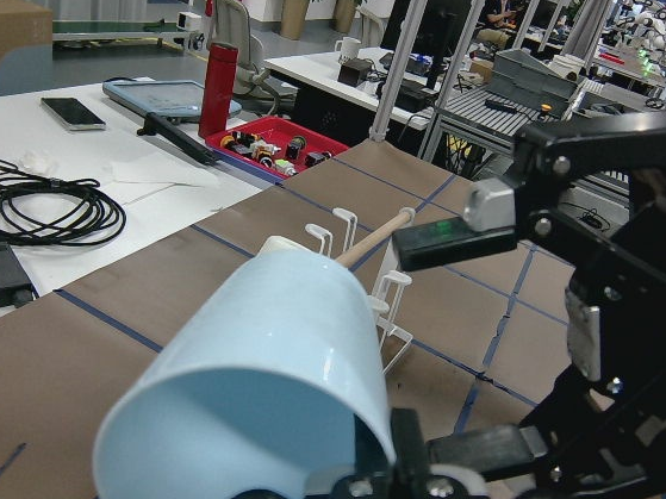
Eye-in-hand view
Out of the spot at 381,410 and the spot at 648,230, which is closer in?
The spot at 381,410.
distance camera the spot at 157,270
73.4cm.
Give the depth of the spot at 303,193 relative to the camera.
104.4cm.
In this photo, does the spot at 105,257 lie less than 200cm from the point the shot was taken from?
Yes.
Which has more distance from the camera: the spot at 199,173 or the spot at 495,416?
The spot at 199,173.
